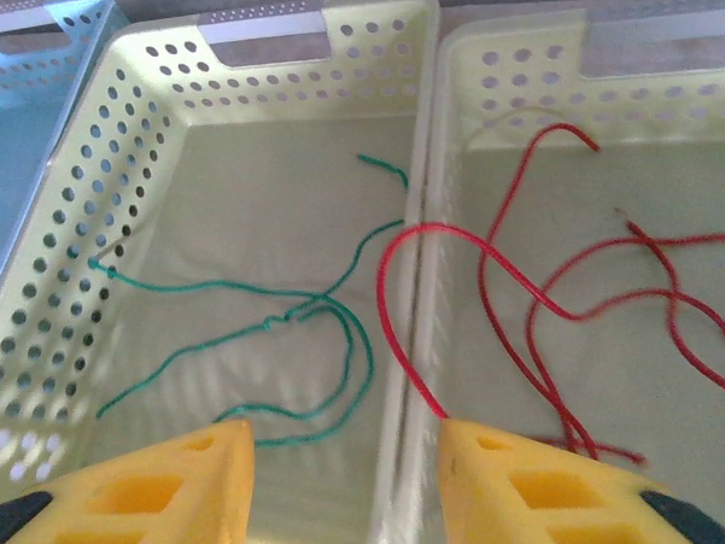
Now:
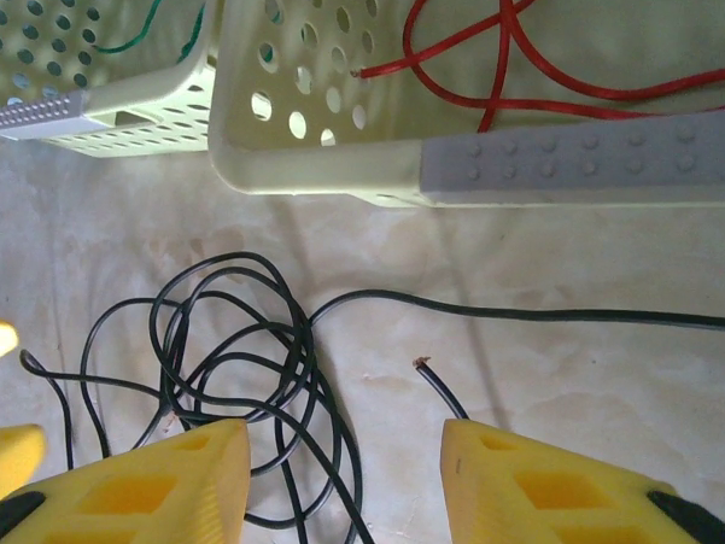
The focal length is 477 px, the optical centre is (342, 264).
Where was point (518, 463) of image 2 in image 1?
on the gripper
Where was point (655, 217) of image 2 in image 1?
out of view
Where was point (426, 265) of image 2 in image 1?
out of view
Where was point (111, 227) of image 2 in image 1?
out of view
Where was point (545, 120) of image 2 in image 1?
out of view
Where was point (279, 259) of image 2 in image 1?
out of view
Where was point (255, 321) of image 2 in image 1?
out of view
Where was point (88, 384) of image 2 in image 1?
out of view
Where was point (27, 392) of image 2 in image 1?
out of view
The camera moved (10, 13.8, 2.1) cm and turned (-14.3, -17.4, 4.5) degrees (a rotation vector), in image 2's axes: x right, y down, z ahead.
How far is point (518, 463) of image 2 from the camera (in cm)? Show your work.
In image 1: it moves with the camera, so can't triangulate
Depth by eye ≈ 7.2 cm
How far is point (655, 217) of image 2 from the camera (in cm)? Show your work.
In image 1: out of view, so can't triangulate
Depth by eye ≈ 14.0 cm
